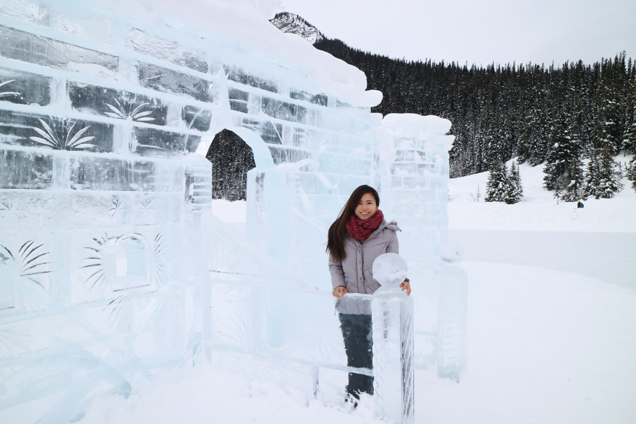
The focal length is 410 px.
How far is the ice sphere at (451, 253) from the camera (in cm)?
358.4
